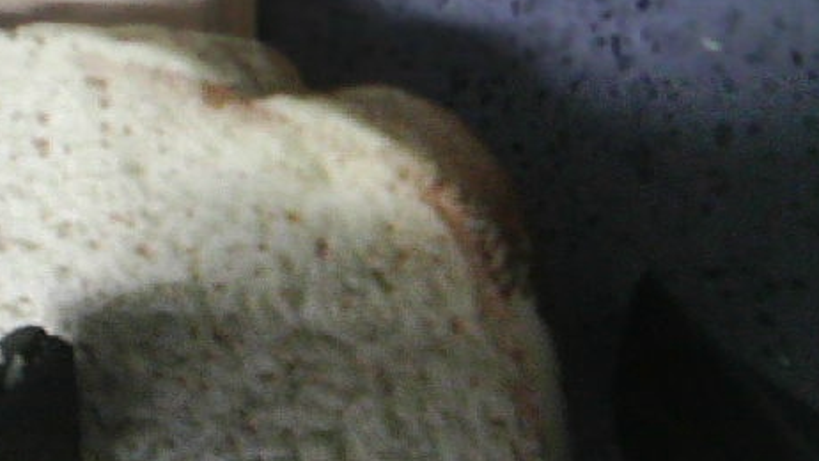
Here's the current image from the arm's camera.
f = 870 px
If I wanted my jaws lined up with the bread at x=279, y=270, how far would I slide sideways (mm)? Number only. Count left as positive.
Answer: +9
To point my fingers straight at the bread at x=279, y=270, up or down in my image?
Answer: up
